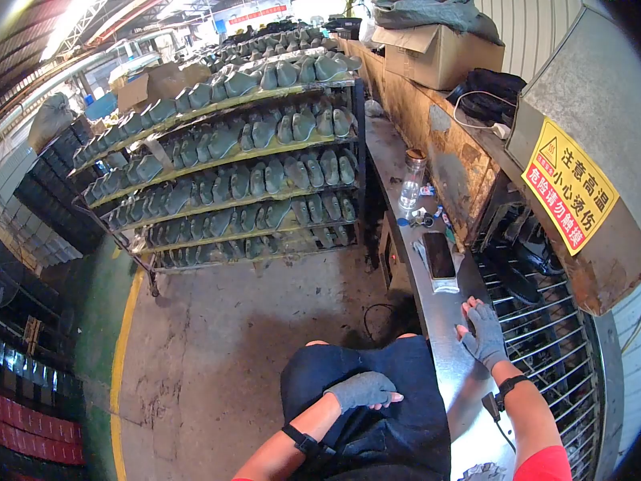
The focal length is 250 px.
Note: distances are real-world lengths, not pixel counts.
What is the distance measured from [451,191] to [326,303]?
88.9 centimetres

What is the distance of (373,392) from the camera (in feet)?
1.426

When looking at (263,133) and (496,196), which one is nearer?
(496,196)

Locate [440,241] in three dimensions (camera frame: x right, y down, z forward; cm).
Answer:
(46.9, 0.2, 88.0)

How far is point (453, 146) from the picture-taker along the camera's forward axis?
2.104ft

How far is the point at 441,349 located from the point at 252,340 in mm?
1011

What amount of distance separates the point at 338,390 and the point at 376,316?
2.880 feet

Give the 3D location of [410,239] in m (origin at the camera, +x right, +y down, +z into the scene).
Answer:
(0.274, -0.004, 0.714)

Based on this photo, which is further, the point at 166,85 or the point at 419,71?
the point at 166,85

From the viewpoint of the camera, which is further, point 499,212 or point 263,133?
point 263,133

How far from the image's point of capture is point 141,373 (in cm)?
107.4

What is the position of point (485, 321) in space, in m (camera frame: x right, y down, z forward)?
(0.408, 0.195, 0.485)

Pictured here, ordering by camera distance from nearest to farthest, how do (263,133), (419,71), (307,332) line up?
(419,71), (263,133), (307,332)

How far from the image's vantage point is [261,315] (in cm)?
131.3

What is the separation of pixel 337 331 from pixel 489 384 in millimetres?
859

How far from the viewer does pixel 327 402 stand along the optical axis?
405mm

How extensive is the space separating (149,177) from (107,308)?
1.278 metres

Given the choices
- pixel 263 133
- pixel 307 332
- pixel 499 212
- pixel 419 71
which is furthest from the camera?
pixel 307 332

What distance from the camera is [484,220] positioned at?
0.580 metres

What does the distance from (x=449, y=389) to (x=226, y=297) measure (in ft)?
4.240

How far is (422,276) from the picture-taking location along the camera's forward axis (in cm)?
63.6

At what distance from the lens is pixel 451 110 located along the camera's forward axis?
59.1 cm

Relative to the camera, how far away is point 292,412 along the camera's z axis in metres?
0.437
